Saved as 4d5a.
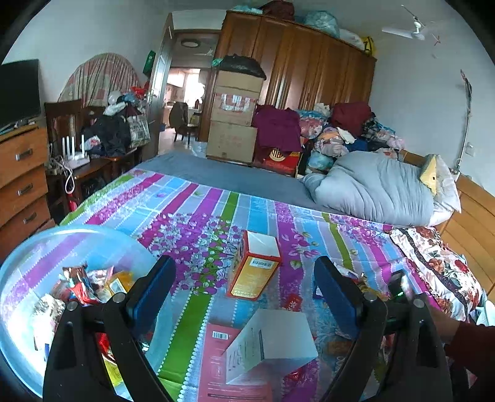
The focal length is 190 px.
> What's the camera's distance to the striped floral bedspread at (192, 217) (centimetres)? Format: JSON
{"estimate_cm": 63.1}
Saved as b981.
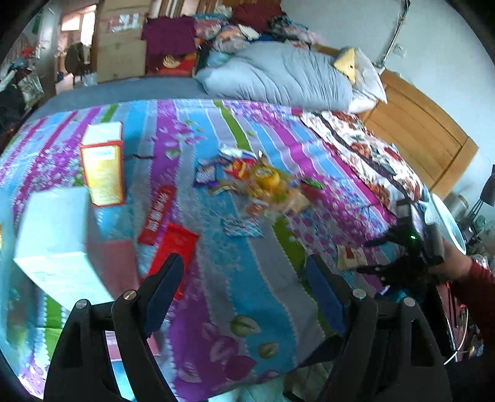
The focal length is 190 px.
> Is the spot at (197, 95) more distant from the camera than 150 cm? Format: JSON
{"estimate": false}
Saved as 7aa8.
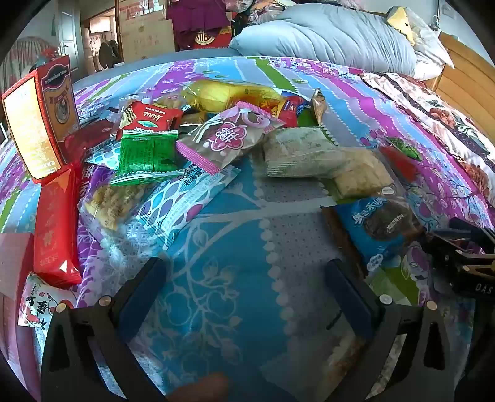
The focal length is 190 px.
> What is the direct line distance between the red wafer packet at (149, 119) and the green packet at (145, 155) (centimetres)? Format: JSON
{"estimate_cm": 4.9}
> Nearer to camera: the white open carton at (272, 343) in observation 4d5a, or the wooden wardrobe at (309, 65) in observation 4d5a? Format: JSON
{"estimate": "white open carton"}
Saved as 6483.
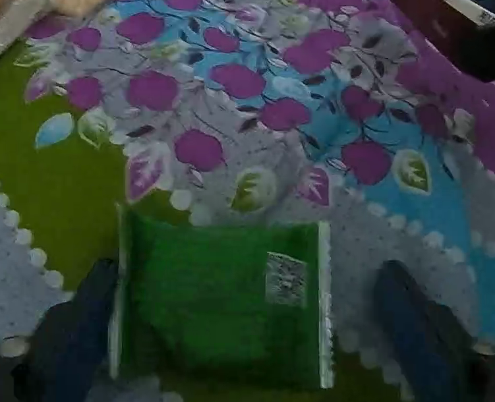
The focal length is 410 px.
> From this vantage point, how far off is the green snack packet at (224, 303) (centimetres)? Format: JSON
{"estimate_cm": 10.9}
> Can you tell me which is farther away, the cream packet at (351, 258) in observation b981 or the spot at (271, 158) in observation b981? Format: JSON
{"estimate": "spot at (271, 158) in observation b981"}
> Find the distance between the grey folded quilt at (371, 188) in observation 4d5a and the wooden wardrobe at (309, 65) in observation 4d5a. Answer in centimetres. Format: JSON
{"estimate_cm": 162.9}
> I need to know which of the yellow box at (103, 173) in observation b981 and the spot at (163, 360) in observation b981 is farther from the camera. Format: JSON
{"estimate": "yellow box at (103, 173) in observation b981"}
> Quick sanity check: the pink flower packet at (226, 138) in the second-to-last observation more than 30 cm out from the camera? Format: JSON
{"estimate": false}
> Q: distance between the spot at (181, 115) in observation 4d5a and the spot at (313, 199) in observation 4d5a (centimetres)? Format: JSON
{"estimate_cm": 366.2}
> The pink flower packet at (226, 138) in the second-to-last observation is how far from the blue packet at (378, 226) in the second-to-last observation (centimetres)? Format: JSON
{"estimate_cm": 12.0}
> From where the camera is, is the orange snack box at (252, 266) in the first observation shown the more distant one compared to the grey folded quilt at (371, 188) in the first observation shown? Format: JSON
{"estimate": false}
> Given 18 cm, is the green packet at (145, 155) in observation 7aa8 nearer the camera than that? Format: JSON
{"estimate": true}
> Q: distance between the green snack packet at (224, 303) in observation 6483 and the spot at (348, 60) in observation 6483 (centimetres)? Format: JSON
{"estimate_cm": 13.0}
